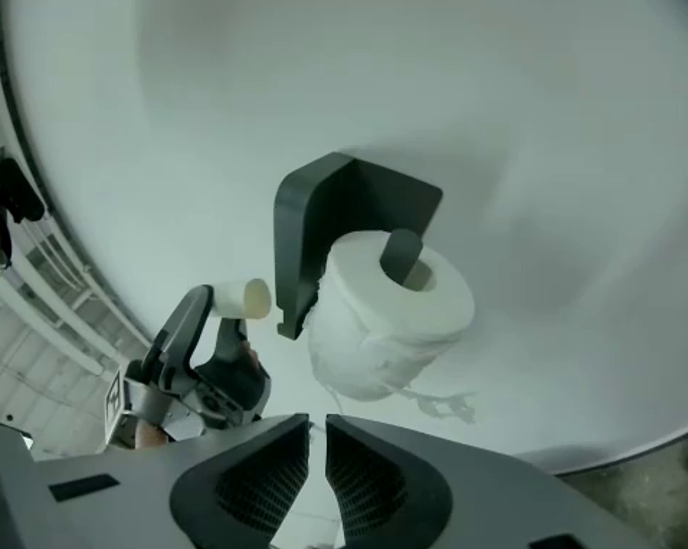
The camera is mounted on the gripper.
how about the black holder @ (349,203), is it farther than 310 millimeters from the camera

No

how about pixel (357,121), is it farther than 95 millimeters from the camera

Yes

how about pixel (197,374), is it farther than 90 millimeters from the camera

Yes

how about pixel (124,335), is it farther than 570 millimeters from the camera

Yes

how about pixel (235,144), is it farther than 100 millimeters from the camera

Yes

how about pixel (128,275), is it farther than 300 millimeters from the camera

Yes

